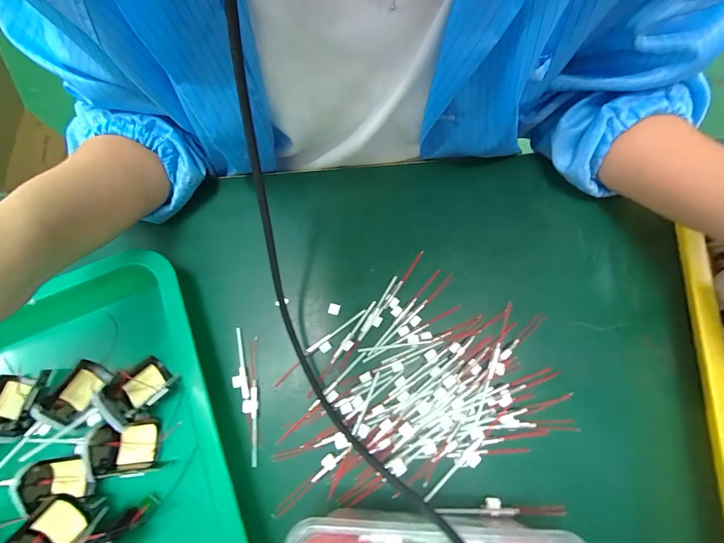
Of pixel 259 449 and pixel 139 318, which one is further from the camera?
pixel 139 318

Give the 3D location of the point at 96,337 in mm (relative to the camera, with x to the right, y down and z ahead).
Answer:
(-219, 54, 256)

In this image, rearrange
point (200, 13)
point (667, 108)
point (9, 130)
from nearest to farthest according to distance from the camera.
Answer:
point (200, 13)
point (667, 108)
point (9, 130)

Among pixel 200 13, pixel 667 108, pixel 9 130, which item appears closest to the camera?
pixel 200 13

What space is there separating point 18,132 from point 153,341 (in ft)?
2.87

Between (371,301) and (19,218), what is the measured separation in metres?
0.22

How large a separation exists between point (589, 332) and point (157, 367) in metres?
0.34

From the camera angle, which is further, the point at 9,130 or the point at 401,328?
the point at 9,130

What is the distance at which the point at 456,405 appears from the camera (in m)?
0.23

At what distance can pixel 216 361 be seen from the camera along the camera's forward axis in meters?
0.25

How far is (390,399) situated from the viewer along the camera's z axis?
23.5 centimetres

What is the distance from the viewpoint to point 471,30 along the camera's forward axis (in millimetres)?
167

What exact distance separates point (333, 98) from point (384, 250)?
123mm

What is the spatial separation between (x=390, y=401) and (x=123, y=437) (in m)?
0.20

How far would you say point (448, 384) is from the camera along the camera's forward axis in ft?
0.76

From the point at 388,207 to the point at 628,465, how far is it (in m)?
0.27

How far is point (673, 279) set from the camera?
0.26 m

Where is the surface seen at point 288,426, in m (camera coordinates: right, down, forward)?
(-0.055, 0.117, 0.235)

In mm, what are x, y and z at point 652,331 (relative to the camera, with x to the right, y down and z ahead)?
(228, 47, 245)

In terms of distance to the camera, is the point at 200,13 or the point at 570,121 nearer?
the point at 200,13

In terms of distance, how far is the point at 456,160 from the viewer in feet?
0.96

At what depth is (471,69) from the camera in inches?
7.22

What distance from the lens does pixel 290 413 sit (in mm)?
238
